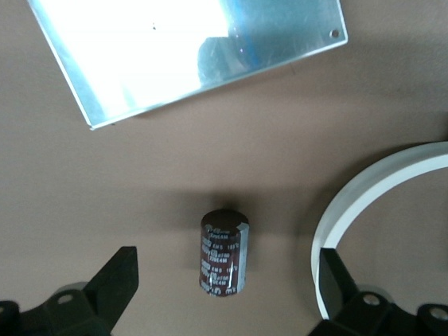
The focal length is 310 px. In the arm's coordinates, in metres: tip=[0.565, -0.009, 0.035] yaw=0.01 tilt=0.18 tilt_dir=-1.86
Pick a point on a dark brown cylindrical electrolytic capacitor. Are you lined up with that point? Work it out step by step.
Dark brown cylindrical electrolytic capacitor: at (224, 228)
Where the gripper would land: (231, 246)
Error right in the image: about -0.005 m
Error up in the image: about 0.010 m
Image right, in the arm's axes = (cos(yaw), sin(yaw)) = (cos(0.01), sin(0.01)) = (1.000, 0.010)
Image up, in the arm's axes = (-sin(yaw), cos(yaw)) = (-0.010, 1.000)
Move = error right * image right + error up * image up = -0.005 * (1.000, 0.010) + 0.010 * (-0.010, 1.000) = (-0.005, 0.010) m
New position = tip + move = (0.565, -0.009) + (-0.005, 0.010) = (0.560, 0.001) m
Length of the move = sqrt((-0.005)^2 + 0.010^2) = 0.011 m
Lined up (within 0.02 m)? 0.011 < 0.02, so yes
